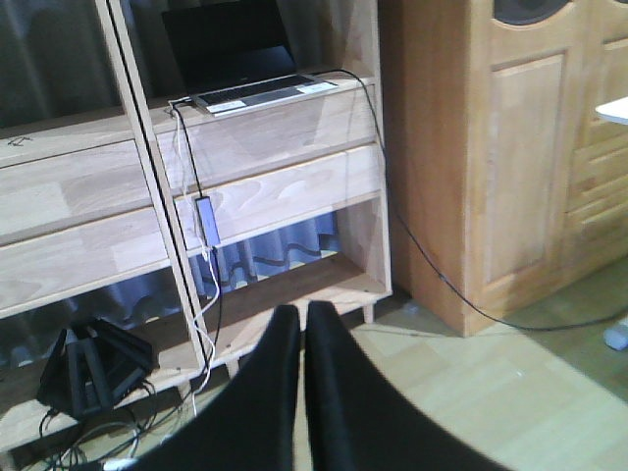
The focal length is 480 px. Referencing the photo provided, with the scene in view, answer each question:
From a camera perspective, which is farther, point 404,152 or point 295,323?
point 404,152

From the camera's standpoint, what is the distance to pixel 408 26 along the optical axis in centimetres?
123.1

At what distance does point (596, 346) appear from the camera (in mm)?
1358

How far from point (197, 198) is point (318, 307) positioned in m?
1.02

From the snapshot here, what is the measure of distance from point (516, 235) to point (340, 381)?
1.45 meters

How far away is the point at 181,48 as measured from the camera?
1.20m

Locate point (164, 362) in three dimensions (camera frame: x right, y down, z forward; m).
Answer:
(-0.376, 0.399, 1.331)

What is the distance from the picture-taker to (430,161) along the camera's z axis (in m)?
1.33

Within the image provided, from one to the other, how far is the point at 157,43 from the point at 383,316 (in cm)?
105.8

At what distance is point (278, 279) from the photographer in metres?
1.65

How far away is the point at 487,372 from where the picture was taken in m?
1.32

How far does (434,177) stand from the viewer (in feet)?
4.39

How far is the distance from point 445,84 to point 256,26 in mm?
505

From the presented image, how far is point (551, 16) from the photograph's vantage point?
1.16 m

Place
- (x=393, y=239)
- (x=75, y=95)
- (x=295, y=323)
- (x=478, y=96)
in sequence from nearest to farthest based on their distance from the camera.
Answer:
(x=295, y=323), (x=478, y=96), (x=75, y=95), (x=393, y=239)

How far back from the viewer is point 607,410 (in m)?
1.17

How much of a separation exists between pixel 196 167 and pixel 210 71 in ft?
0.93

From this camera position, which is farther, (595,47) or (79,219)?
(595,47)

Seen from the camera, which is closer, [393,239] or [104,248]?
[104,248]

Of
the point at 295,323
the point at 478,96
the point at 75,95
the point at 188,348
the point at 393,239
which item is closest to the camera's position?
the point at 295,323

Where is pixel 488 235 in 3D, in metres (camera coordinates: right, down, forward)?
(0.509, 0.053, 1.343)

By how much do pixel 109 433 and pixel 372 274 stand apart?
872 millimetres

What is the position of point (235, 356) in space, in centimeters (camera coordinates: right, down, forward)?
(-18.7, 38.9, 134.6)
